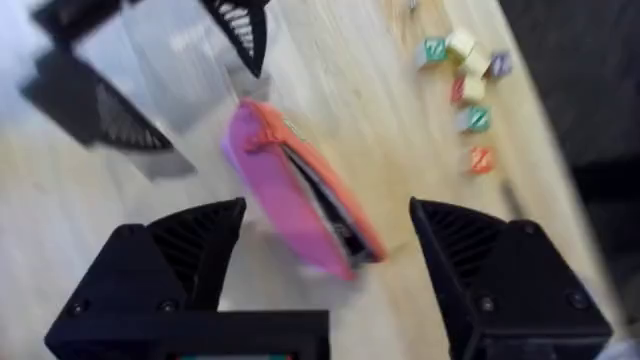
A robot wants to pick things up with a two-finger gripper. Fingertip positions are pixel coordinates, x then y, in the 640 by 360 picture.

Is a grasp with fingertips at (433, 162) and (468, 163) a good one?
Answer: No

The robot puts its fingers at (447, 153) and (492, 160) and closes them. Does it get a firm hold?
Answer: Yes

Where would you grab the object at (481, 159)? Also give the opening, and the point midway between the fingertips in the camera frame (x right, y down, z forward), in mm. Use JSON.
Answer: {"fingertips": [[456, 147], [482, 179]], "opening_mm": 58, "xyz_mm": [196, -15, 494]}

